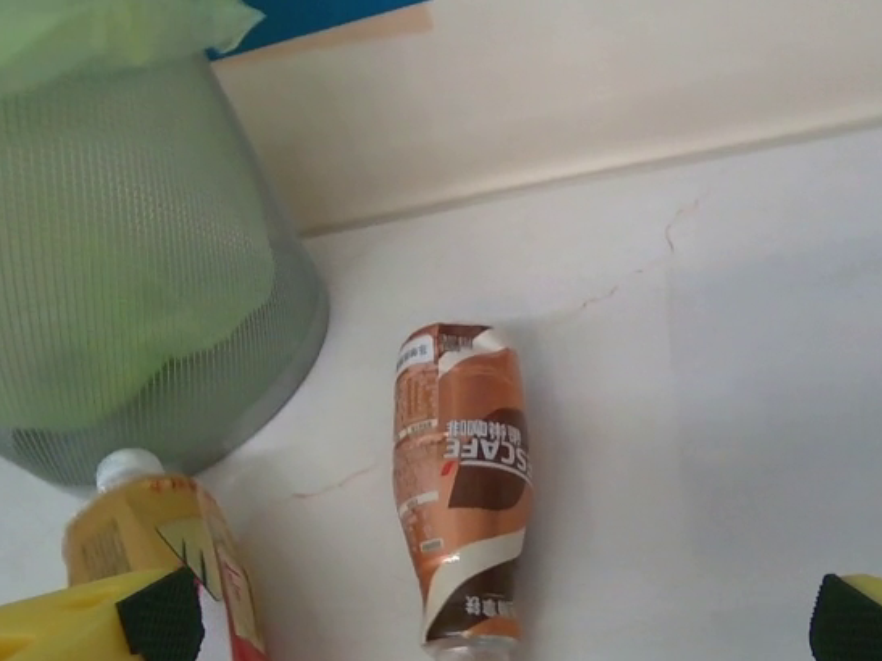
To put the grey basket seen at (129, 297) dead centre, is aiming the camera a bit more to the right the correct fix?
no
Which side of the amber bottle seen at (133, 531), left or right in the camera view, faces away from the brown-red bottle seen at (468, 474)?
left
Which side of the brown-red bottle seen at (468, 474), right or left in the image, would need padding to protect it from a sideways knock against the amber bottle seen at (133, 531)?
left
